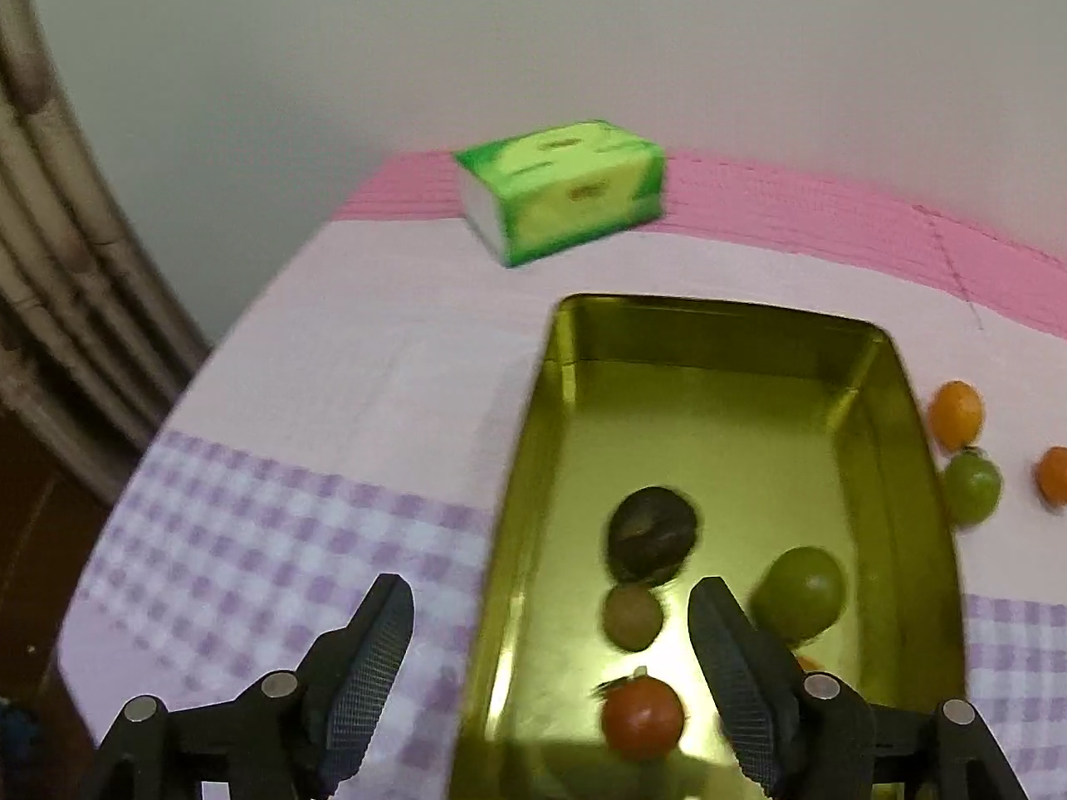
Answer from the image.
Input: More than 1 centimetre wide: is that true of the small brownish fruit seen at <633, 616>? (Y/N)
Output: Y
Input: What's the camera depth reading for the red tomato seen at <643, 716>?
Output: 15.3 centimetres
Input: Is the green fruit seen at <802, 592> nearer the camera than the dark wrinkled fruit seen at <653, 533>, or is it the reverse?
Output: the green fruit
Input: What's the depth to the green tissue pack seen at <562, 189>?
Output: 30.6 centimetres
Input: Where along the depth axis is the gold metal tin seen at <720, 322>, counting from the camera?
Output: 23.8 centimetres
